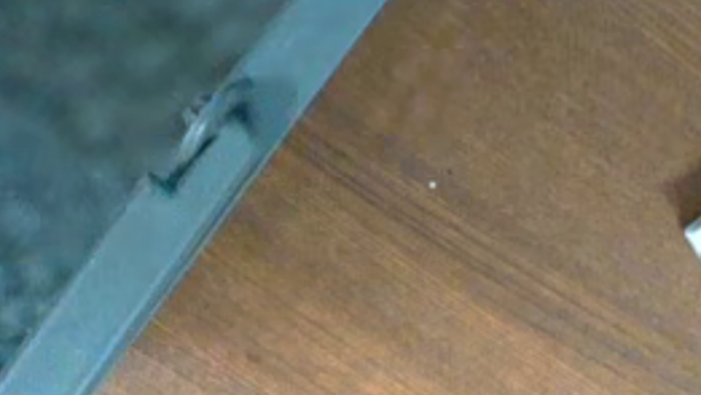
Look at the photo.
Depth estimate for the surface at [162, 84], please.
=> Around 43.6 cm.
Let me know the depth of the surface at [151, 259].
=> Around 17.6 cm.
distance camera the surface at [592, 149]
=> Around 46.8 cm.
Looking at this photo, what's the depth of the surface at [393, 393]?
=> Around 45.0 cm.
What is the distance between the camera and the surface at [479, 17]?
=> Around 47.4 cm.
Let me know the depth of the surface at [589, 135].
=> Around 46.9 cm.
